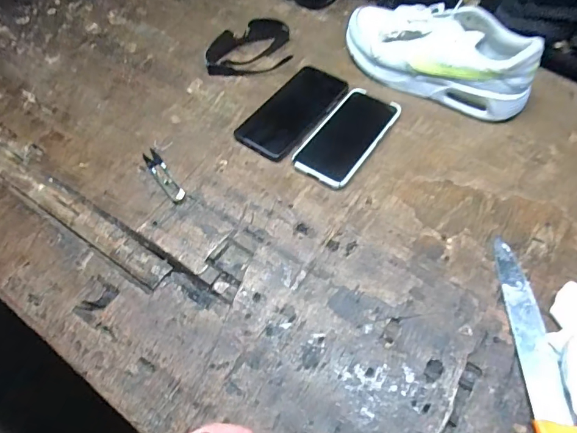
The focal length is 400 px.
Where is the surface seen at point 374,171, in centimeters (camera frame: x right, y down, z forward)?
(10.8, -5.6, 49.5)

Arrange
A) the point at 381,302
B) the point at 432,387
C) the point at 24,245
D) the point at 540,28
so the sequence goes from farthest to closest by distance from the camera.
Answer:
the point at 540,28 > the point at 24,245 > the point at 381,302 > the point at 432,387

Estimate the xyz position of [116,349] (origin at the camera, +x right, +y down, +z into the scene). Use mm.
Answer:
(-170, 132, 391)

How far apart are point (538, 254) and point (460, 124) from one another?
196 millimetres

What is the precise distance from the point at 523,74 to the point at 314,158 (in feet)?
0.89

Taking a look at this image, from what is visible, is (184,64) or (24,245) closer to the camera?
(24,245)

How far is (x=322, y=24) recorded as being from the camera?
0.66m

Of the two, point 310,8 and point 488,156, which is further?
point 310,8

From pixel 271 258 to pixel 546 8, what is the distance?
1.670 ft

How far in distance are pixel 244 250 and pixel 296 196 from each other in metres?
0.09

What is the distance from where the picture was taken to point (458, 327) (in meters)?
0.39

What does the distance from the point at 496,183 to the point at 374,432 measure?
1.039ft

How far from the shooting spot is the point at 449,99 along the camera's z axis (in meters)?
0.54

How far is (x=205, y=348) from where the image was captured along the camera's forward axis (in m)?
0.39

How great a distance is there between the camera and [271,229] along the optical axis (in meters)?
0.46

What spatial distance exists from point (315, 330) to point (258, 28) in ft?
1.57

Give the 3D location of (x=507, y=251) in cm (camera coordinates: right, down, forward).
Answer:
(23.4, 3.8, 42.4)

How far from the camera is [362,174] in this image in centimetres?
49.3

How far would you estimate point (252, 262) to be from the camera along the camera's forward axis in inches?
17.16

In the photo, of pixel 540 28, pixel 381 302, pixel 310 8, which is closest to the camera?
pixel 381 302

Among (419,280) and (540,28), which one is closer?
(419,280)

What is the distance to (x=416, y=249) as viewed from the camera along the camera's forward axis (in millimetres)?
434

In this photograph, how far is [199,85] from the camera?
599mm
